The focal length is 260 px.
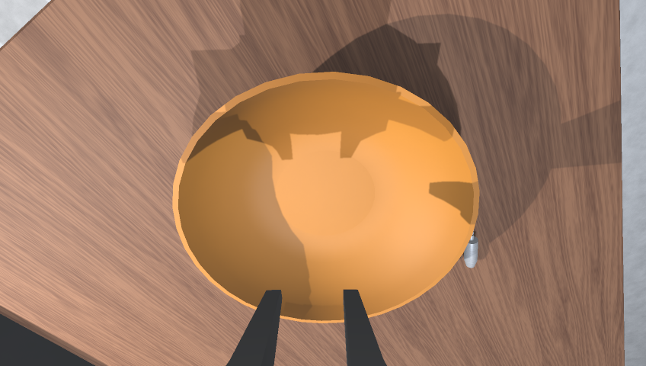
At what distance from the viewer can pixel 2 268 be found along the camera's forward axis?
0.735ft

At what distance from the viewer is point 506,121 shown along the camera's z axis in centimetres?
16.6

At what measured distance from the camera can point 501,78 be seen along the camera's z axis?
0.504 feet

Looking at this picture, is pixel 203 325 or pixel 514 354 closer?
pixel 203 325

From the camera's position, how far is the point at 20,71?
5.90 inches

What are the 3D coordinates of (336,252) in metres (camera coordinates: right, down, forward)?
(0.011, 0.055, 0.209)

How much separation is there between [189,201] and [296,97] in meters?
0.09

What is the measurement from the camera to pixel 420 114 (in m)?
0.13

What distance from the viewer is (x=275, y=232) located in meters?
0.20

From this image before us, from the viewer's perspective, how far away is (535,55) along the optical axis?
0.485 feet

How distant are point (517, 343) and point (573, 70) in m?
0.28

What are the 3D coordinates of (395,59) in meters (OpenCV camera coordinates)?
(0.041, -0.070, 0.148)

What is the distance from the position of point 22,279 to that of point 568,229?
1.513 feet

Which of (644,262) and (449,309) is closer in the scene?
(449,309)

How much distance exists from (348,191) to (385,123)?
0.06 metres

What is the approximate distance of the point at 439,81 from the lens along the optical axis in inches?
6.07
